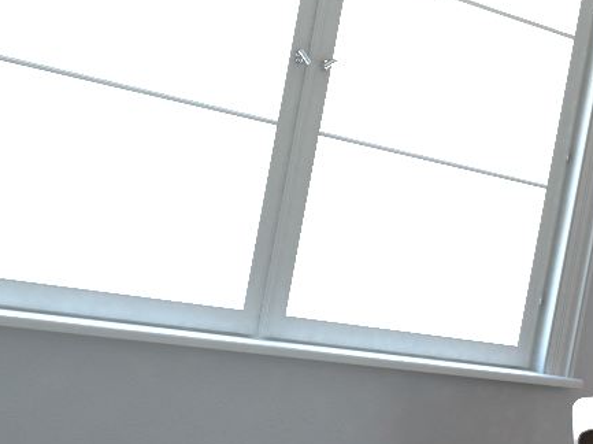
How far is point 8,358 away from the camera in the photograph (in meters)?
3.50

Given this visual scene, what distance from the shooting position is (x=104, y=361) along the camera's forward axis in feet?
11.9

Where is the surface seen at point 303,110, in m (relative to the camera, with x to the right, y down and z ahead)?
(0.02, -0.35, 3.89)

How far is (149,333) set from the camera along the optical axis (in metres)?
3.61

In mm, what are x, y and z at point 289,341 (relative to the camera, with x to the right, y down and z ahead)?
(-20, 390, 3973)

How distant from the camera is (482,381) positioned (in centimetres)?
429

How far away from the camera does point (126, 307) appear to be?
3687 mm

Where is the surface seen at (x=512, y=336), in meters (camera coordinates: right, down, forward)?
(0.83, 0.44, 4.58)

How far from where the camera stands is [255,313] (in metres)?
3.89

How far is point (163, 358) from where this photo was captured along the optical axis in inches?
146

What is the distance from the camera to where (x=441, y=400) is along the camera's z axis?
4.21 metres

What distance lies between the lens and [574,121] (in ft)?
14.6
